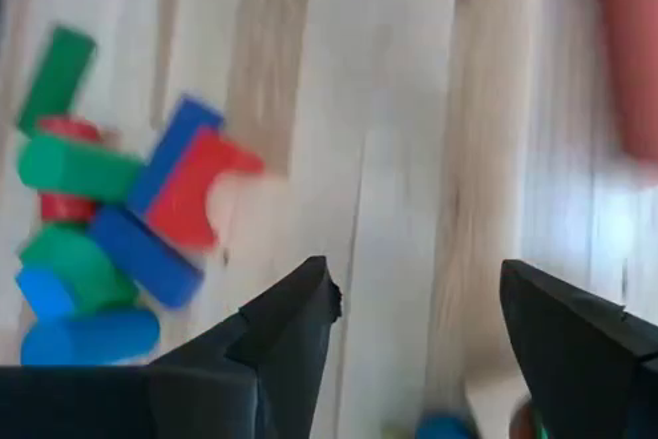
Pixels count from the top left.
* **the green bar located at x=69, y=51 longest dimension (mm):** 60
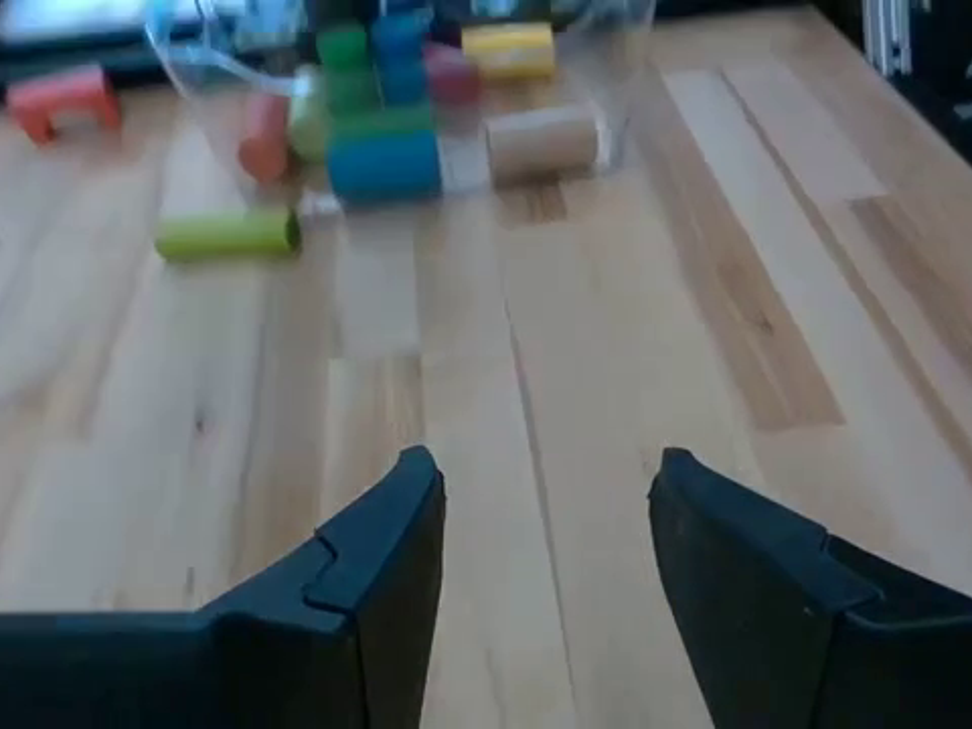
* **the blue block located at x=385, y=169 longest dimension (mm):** 62
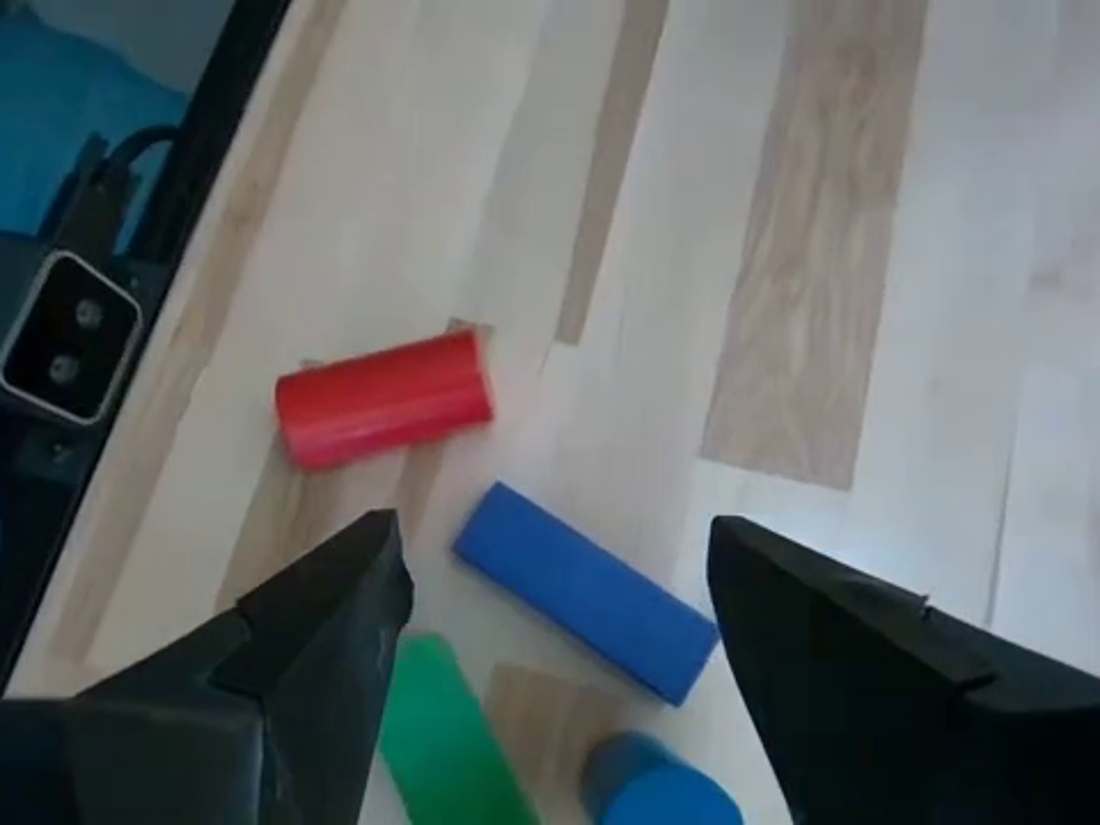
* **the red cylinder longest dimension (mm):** 59
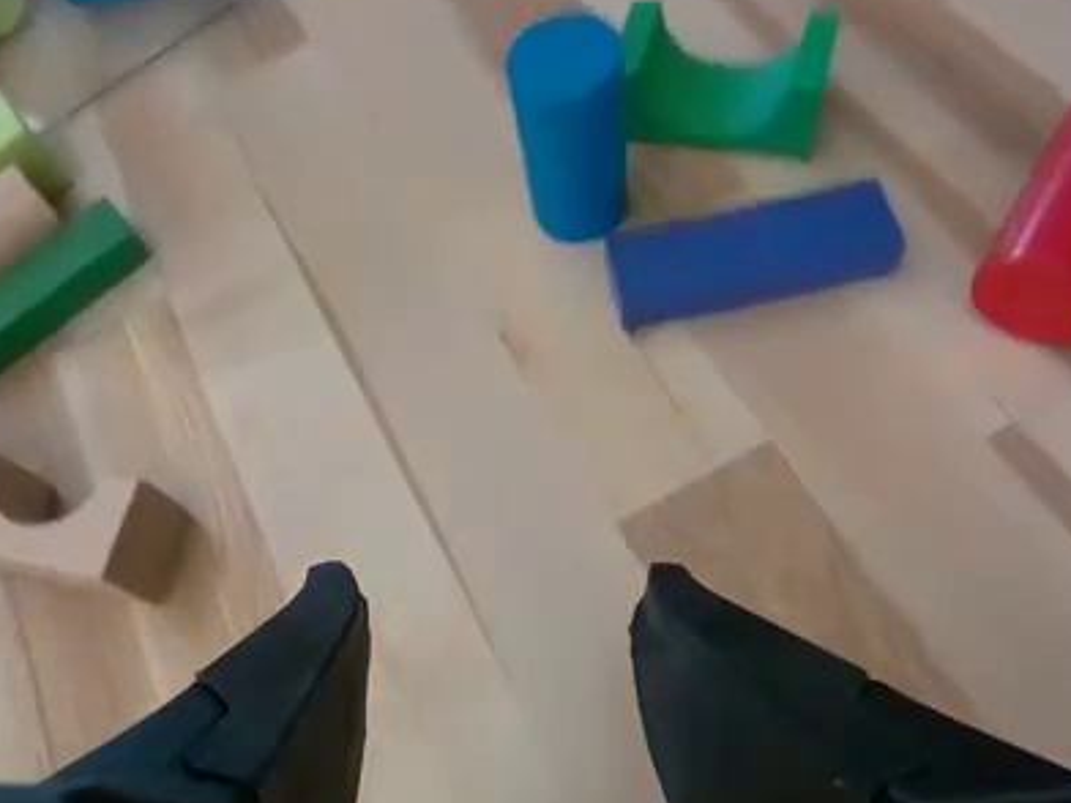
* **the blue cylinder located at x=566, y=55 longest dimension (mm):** 63
